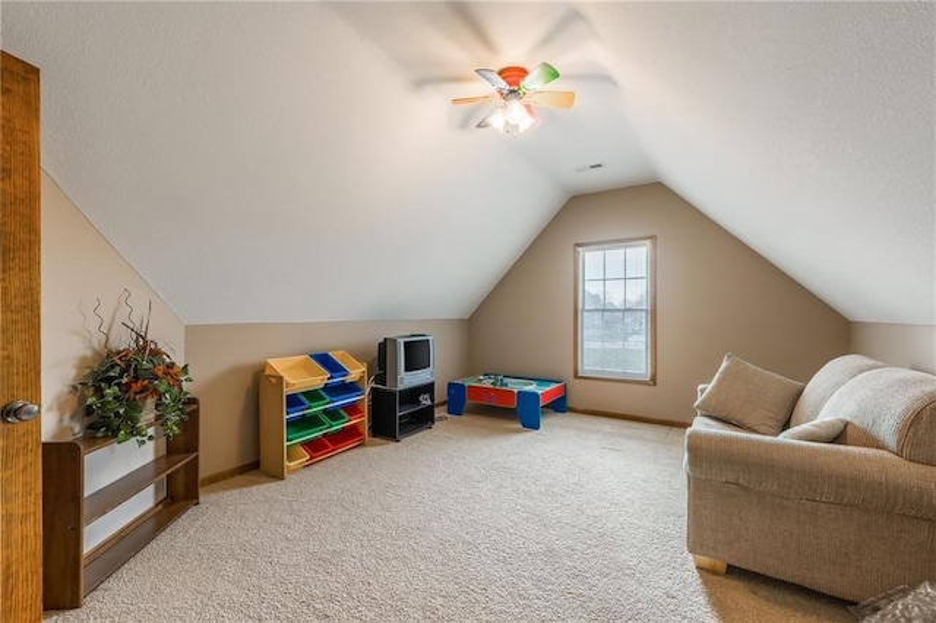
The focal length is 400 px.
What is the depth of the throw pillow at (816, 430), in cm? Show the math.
Opposite edges: (782, 432), (843, 431)
Real size: about 27.6 cm
Size in the image = sqrt((843 - 782)^2 + (432 - 431)^2) = 61 px
Depth = focal length * real size / size in the image = 400 * 27.6 / 61 = 181.0 cm
